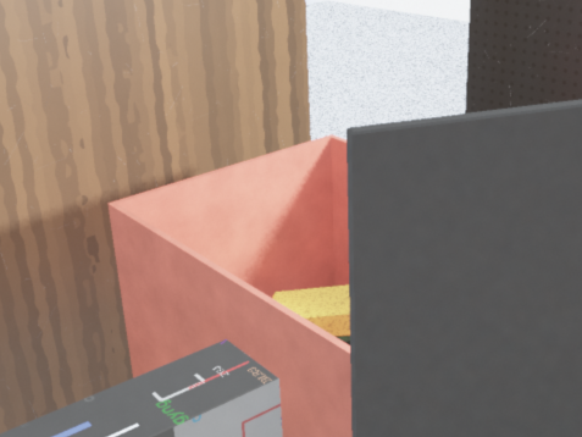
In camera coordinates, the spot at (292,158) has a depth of 1045 mm.
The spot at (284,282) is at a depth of 1099 mm.
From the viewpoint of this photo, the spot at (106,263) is 1156 mm away.
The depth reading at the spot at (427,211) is 395 mm.
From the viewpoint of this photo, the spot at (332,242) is 1129 mm away.
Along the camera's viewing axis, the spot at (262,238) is 1054 mm out.
